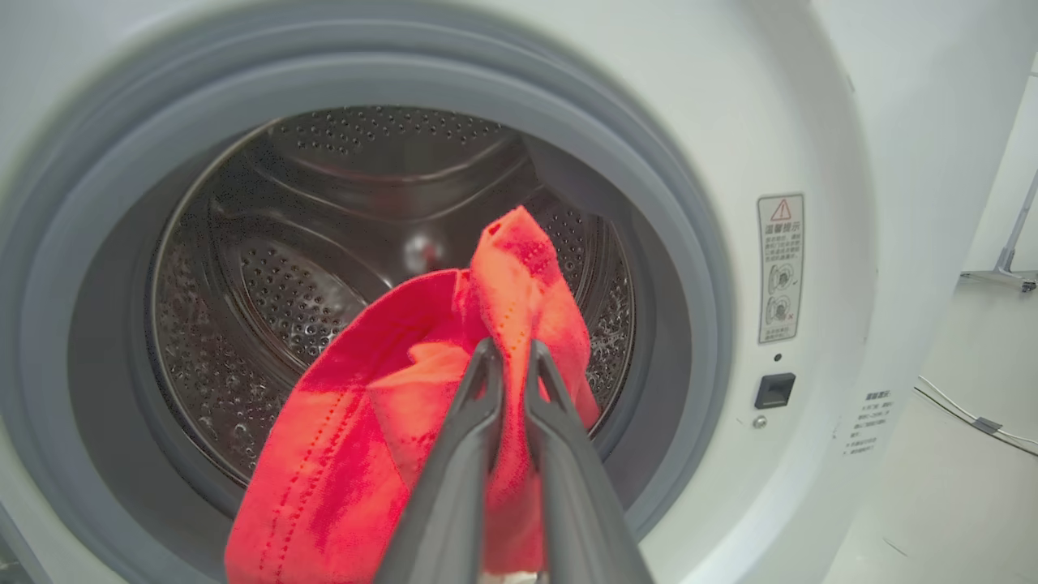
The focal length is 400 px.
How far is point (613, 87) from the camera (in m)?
0.136
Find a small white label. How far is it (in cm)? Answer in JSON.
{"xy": [780, 209], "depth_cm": 16.3}
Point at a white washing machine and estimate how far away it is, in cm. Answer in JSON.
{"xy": [535, 114], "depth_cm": 13.6}
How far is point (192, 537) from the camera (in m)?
0.187
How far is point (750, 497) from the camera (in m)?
0.212
